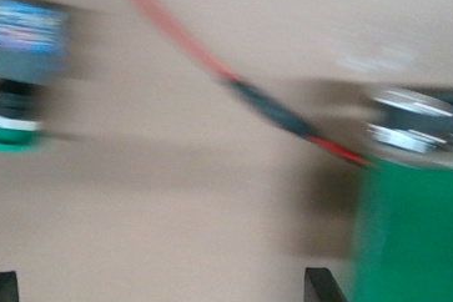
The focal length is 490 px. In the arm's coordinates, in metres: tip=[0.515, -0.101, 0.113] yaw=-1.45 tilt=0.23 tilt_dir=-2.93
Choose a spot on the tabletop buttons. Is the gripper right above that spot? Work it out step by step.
Tabletop buttons: pixel (10, 74)
Spot straight below the gripper: (171, 138)
Offset right in the image: about -0.078 m
Offset up in the image: about 0.049 m
Image right, in the arm's axes = (cos(yaw), sin(yaw)) = (cos(-1.45), sin(-1.45)) = (0.121, -0.993)
Image up, in the arm's axes = (-sin(yaw), cos(yaw)) = (0.993, 0.121)
Move = offset right * image right + offset up * image up = -0.078 * (0.121, -0.993) + 0.049 * (0.993, 0.121) = (0.039, 0.083) m
New position = tip + move = (0.515, -0.101) + (0.039, 0.083) = (0.554, -0.018) m
Distance to move = sqrt(0.039^2 + 0.083^2) = 0.092 m
Lined up (within 0.02 m)? 0.092 >= 0.02, so no
